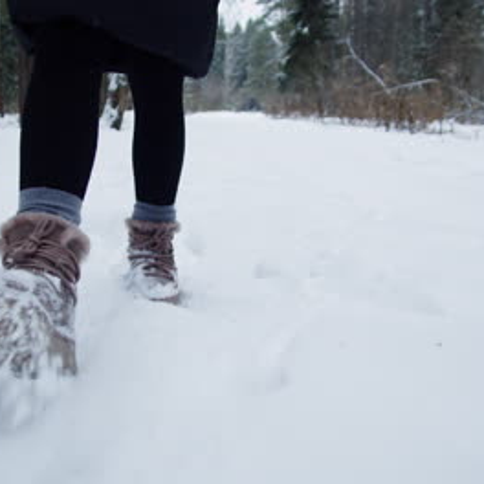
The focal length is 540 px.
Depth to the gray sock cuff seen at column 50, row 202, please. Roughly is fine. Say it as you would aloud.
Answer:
Eighty-six centimetres
